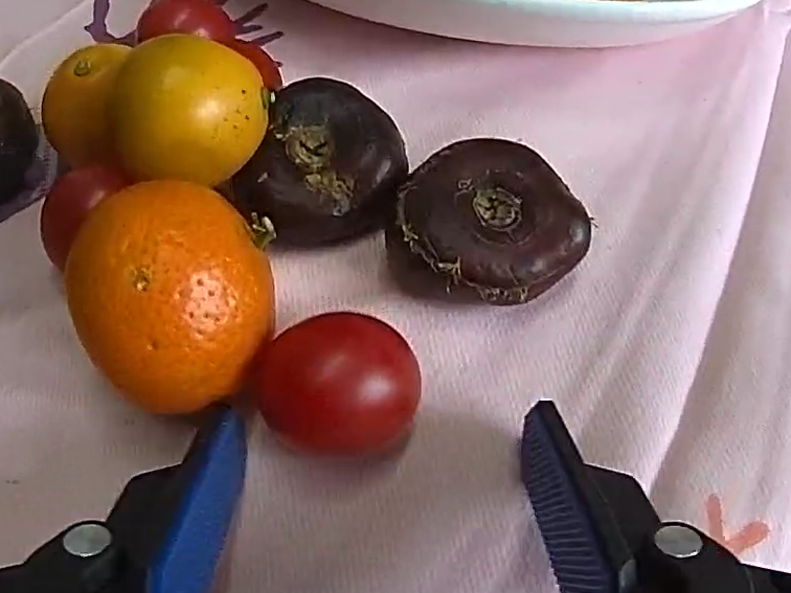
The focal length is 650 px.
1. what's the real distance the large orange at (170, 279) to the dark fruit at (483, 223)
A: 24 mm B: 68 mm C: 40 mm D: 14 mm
B
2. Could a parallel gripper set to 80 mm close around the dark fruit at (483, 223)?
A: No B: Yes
B
